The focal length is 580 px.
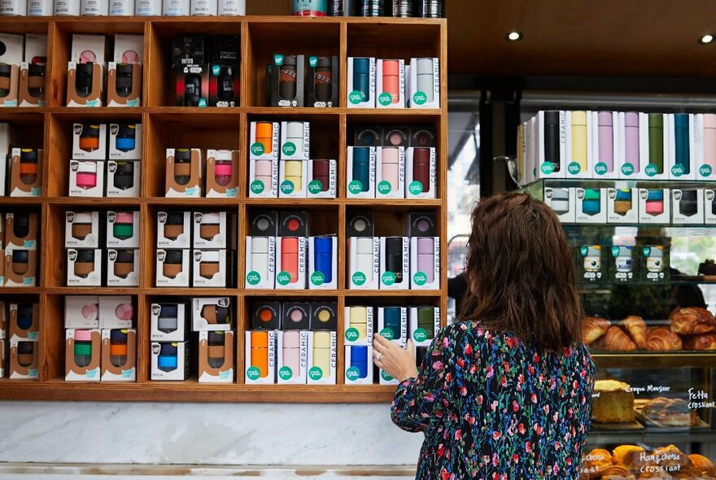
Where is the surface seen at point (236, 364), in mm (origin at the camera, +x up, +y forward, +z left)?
(-490, 2289, 481)

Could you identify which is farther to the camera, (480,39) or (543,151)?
(480,39)

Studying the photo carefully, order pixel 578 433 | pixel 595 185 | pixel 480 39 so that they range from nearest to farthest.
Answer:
1. pixel 578 433
2. pixel 595 185
3. pixel 480 39

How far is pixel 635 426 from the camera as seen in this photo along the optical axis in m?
2.30

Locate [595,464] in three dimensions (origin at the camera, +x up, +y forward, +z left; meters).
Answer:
(-0.88, 2.27, -0.93)

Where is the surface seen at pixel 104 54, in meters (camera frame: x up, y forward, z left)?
(0.77, 2.41, 1.05)

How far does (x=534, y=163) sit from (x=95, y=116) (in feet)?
5.90

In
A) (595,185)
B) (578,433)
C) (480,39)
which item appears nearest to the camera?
(578,433)

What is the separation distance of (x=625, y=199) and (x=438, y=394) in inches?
55.1

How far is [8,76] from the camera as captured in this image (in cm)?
235

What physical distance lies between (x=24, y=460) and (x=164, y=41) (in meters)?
1.79

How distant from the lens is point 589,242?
88.8 inches

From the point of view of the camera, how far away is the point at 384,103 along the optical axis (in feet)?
7.55

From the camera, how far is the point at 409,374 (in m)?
1.50

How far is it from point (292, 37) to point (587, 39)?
2.15 m

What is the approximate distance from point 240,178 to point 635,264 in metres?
1.58

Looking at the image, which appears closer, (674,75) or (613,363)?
(613,363)

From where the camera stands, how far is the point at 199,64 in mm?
2359

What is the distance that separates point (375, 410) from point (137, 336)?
98 cm

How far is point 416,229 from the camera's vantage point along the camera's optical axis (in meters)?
2.33

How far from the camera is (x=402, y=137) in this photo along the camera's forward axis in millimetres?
2414

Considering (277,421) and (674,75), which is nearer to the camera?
(277,421)

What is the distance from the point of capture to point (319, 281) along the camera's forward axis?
2.26m
